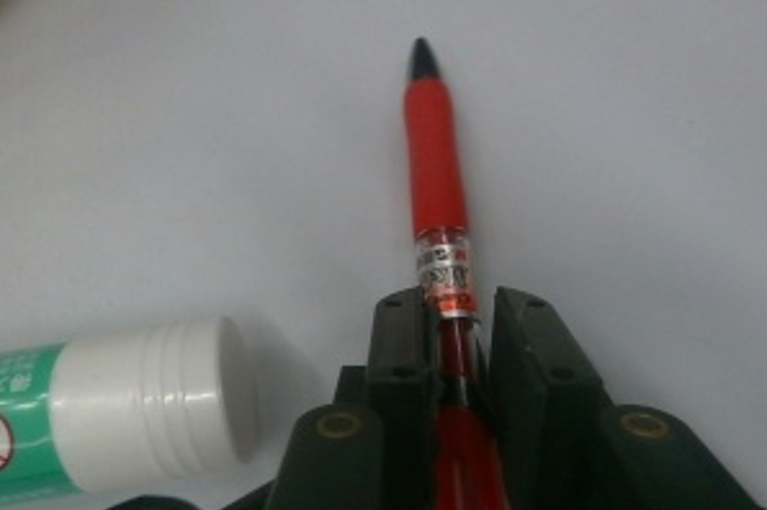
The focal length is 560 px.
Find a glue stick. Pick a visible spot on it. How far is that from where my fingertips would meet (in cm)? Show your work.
Where the fingertips would meet: at (447, 341), depth ≈ 11.2 cm
Glue stick: at (52, 418), depth ≈ 8.2 cm
Ahead = object depth − fingertip depth = 8.2 − 11.2 = -3.0 cm
Right of the fingertips ≈ -6.0 cm
Down from the fingertips ≈ 1.0 cm
Straight-line distance = √(ahead² + right² + down²) = √((-3.0)² + (-6.0)² + 1.0²) = 6.8 cm
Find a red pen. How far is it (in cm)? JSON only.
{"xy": [436, 166], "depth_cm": 11.5}
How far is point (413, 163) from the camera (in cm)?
12.2
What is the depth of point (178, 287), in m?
0.117
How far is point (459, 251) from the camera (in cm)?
9.5
